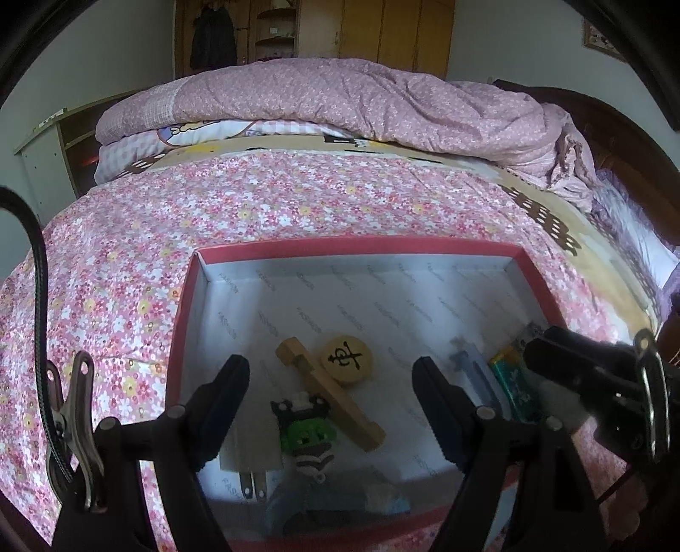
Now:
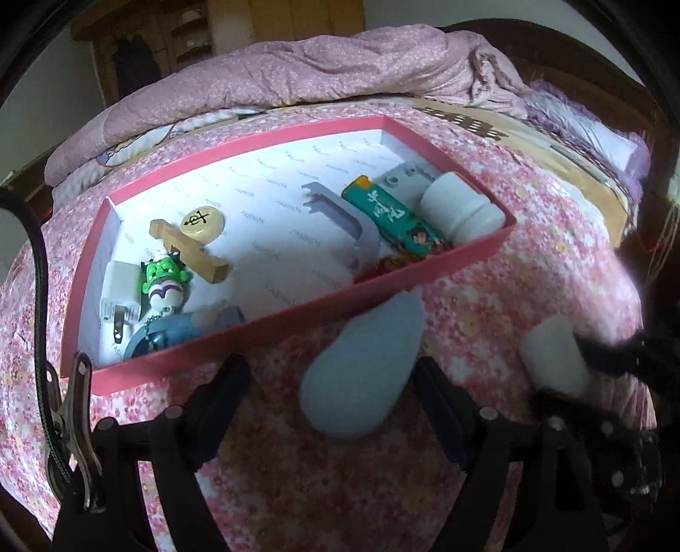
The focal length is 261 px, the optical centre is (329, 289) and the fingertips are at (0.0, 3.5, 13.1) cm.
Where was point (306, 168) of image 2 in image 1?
[445, 293]
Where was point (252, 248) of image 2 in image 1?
[406, 413]
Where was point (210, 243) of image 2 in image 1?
[356, 390]
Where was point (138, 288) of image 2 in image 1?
[279, 446]
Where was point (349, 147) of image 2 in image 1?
[480, 270]
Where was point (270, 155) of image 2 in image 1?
[409, 261]
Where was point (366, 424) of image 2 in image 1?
out of view
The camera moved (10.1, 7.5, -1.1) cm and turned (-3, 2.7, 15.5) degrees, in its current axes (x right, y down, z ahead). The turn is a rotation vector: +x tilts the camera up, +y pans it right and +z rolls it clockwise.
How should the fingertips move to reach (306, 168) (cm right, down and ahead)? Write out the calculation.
Match in image 1: (445, 293)
Lens distortion: too large to triangulate
Depth: about 20.6 cm
Right of the camera: about -2.0 cm
Down from the camera: about -10.4 cm
Offset = (right, down, depth) - fingertips = (-2.0, -10.4, 20.6) - (0.0, 3.5, 13.1) = (-2.0, -13.9, 7.5) cm
Is that point where the fingertips would close? no
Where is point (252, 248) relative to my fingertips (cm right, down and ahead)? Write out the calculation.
Match in image 1: (406, 413)
Lens distortion: large, but it has little effect on this depth
Corrected for the turn = (406, 413) rotated by (3, -2.7, -15.5) degrees = (419, 373)
Shift in x = 419 - 252 = 167 px
Pixels from centre = 419 - 329 = 90 px
Depth = (focal length * move right - pixels from centre * move ahead) / shift = (261 * 10.1 - 90 * (-1.1)) / 167 = (2636.1 - (-99)) / 167 = 2735.1 / 167 = 16.4 cm
Right of the camera: about -5.1 cm
Down from the camera: about -2.7 cm
Offset = (right, down, depth) - fingertips = (-5.1, -2.7, 16.4) - (0.0, 3.5, 13.1) = (-5.1, -6.2, 3.3) cm
Is that point where the fingertips would close? no
